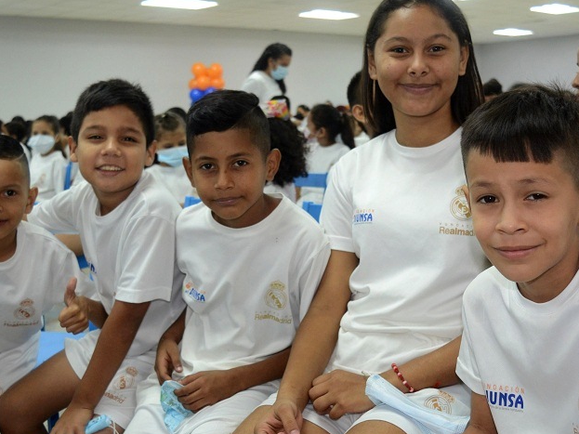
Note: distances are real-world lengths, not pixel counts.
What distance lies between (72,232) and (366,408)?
4.23ft

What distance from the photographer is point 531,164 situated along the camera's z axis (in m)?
0.98

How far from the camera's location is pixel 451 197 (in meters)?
1.37

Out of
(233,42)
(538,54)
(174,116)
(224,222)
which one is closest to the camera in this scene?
(224,222)

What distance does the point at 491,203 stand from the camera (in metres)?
1.02

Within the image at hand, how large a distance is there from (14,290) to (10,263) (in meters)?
0.07

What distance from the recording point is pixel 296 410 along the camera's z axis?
1.27 m

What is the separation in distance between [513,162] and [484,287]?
23 cm

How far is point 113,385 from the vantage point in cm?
160

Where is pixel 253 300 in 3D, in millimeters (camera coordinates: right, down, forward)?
(-80, 187, 1513)

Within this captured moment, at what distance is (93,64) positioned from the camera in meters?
12.2

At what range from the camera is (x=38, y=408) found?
1627mm

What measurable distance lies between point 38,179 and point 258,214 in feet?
13.1

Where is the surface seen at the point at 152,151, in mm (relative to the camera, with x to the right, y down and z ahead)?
(-364, -174, 1823)

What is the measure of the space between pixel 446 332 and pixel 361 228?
28 centimetres

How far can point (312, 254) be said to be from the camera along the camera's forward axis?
1527 mm

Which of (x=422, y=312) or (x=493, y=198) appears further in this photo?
(x=422, y=312)

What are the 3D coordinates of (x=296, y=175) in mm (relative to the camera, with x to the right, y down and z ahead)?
(28, -155, 2513)

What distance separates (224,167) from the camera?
1.52 m

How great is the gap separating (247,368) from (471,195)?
67 cm

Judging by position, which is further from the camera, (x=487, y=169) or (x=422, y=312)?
(x=422, y=312)

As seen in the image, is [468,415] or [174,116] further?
[174,116]

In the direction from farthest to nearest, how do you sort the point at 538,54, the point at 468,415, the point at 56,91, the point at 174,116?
1. the point at 538,54
2. the point at 56,91
3. the point at 174,116
4. the point at 468,415
